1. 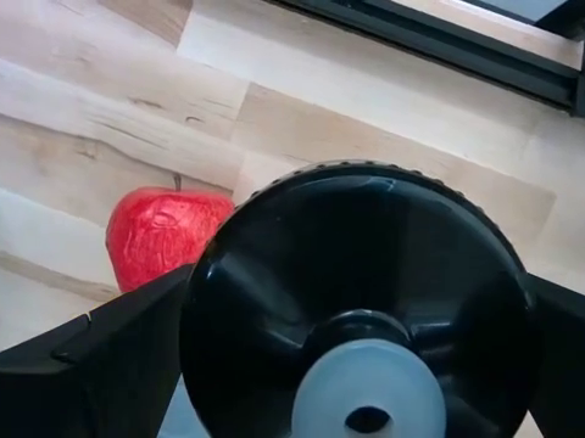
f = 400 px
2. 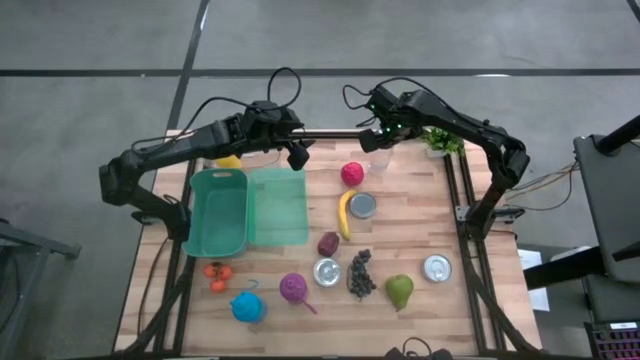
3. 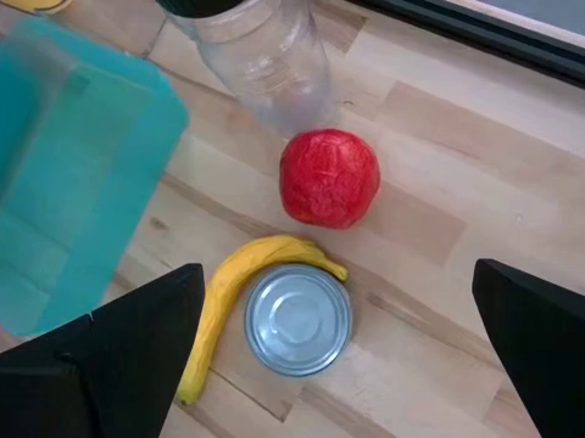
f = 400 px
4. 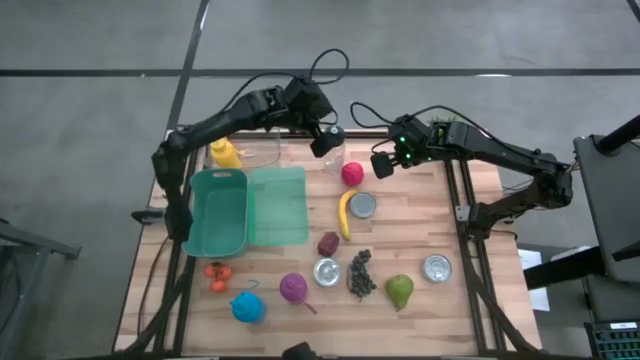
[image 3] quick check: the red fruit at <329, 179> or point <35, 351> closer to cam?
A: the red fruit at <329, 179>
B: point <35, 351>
B: point <35, 351>
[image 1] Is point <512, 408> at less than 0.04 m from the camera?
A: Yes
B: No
B: No
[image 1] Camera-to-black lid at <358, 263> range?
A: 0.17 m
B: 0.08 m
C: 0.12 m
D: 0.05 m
B: 0.08 m
